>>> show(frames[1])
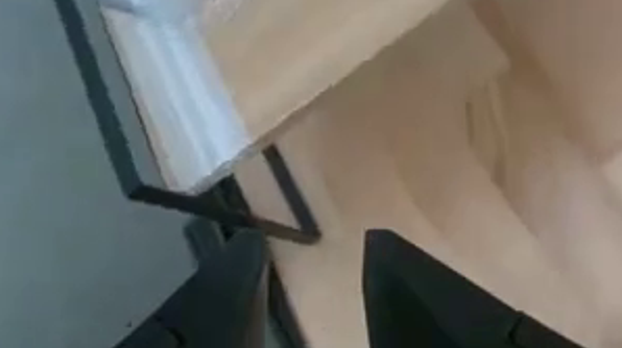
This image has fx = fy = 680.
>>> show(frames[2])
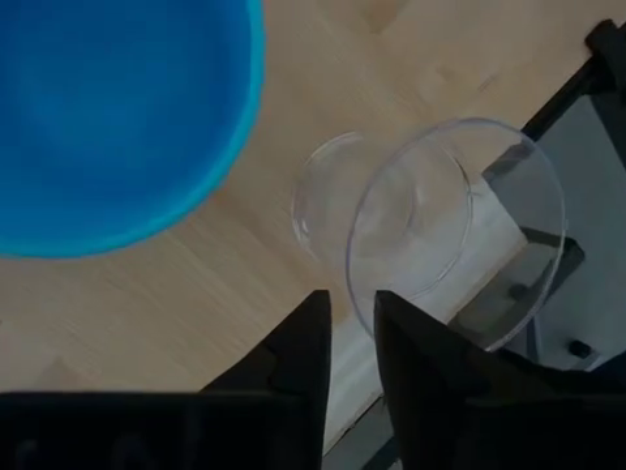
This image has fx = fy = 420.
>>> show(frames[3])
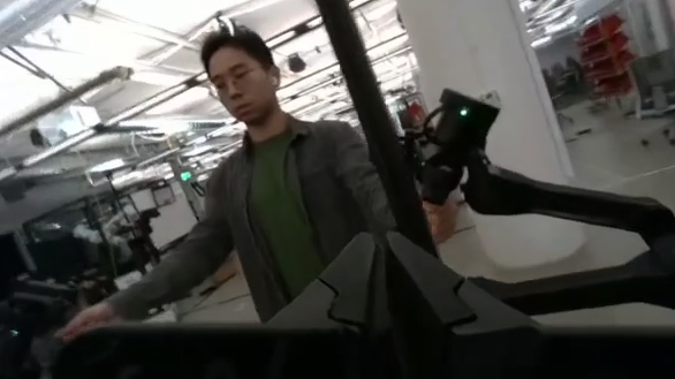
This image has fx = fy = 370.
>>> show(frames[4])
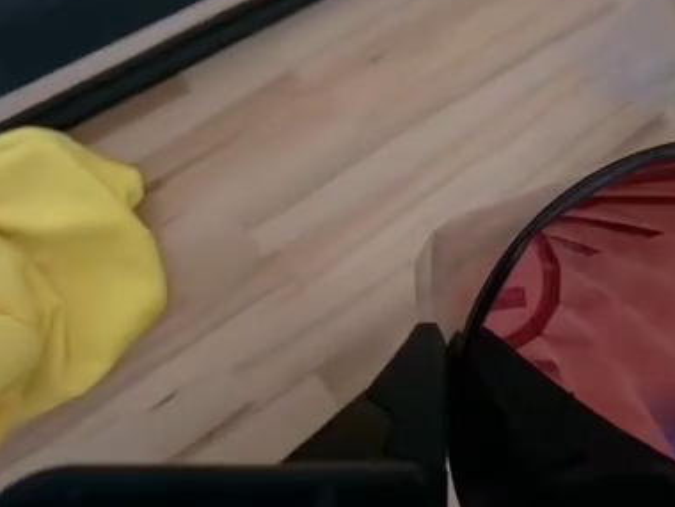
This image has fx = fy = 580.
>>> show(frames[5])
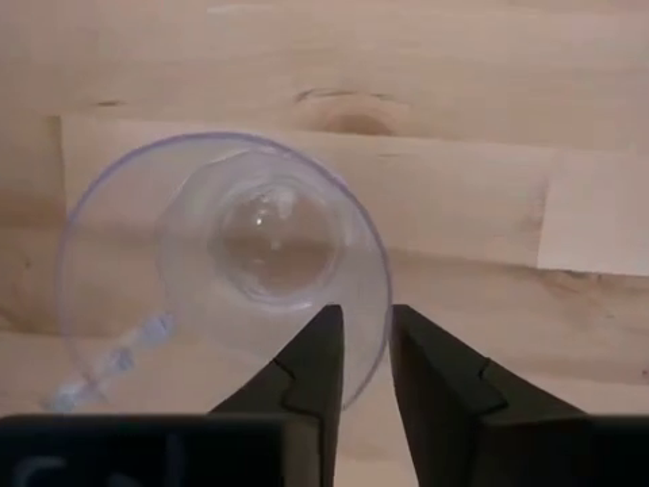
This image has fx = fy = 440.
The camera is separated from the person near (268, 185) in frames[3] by 96.5 cm.
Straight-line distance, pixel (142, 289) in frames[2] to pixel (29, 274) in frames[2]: 4.4 cm.
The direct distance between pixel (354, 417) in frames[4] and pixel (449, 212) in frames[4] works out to 43.0 cm.
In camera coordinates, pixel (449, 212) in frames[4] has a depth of 48.4 cm.
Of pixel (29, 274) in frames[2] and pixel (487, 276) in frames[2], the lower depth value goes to pixel (29, 274) in frames[2].
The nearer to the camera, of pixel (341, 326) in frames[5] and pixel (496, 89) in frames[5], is pixel (341, 326) in frames[5].
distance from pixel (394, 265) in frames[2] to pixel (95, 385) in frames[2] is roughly 14.9 cm
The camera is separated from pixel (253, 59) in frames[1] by 31.3 cm.
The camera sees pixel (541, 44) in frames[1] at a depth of 40.7 cm.
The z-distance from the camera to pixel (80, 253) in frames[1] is 162.0 cm.
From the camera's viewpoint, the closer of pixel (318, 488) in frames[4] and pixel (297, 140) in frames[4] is pixel (318, 488) in frames[4].
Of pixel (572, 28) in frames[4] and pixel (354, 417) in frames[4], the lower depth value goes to pixel (354, 417) in frames[4].
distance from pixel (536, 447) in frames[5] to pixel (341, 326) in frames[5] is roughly 4.9 cm
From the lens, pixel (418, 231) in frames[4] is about 47.7 cm away.
